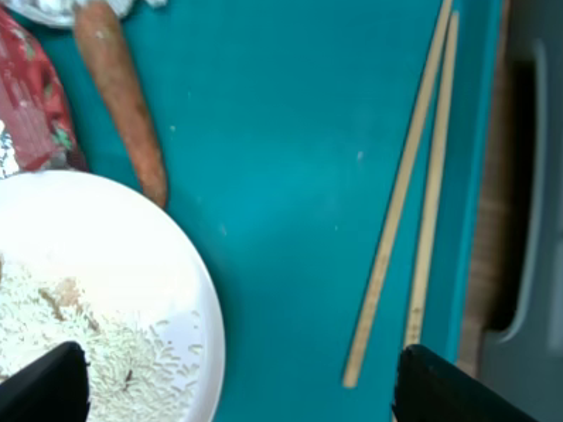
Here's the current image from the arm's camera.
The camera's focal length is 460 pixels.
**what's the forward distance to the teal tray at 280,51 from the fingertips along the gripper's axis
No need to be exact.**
Around 0.21 m.

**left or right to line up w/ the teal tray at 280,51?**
Right.

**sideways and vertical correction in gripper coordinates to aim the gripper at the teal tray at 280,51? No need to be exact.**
Right 0.02 m, up 0.04 m.

